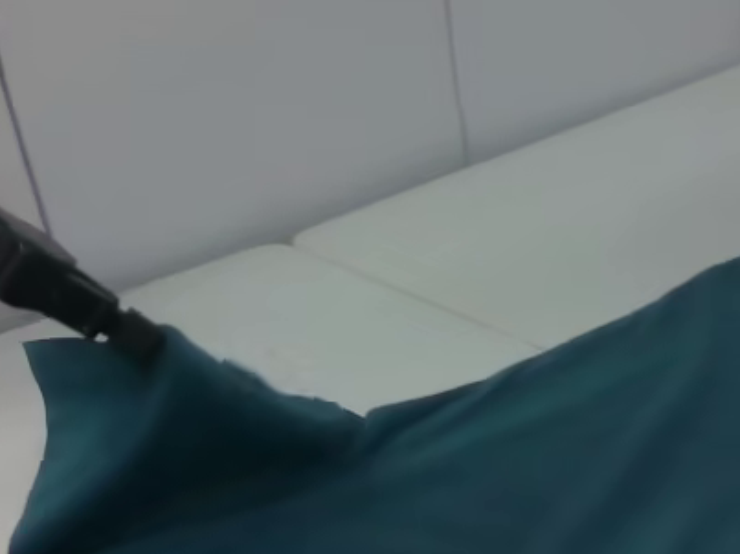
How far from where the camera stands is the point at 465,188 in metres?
0.981

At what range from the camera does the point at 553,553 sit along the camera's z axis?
46.6cm

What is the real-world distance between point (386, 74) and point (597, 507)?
582 millimetres

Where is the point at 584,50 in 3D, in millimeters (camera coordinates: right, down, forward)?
(209, -221, 1094)

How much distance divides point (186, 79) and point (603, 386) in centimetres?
46.5

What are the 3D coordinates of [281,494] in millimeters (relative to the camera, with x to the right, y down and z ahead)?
(-43, 106, 537)

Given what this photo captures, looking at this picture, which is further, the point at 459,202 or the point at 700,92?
the point at 700,92

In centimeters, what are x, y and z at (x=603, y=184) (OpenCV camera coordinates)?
(19.3, -7.7, 92.2)

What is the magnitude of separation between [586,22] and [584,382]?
579 mm

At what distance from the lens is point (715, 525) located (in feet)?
1.520

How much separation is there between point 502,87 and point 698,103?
20.2cm

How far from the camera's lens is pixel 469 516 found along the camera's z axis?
50.0cm

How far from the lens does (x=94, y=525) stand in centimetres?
52.4

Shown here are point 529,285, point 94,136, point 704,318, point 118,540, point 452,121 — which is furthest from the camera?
point 452,121

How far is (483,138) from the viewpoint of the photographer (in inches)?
41.94

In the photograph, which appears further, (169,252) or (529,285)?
(169,252)

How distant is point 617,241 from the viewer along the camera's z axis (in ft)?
2.615

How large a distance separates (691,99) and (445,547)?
0.752 m

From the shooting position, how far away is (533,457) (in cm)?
53.9

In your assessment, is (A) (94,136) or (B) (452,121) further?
(B) (452,121)

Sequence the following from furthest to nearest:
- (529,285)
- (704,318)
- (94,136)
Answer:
(94,136)
(529,285)
(704,318)

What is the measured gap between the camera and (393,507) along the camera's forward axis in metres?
0.513

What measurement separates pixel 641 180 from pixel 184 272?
0.382 meters
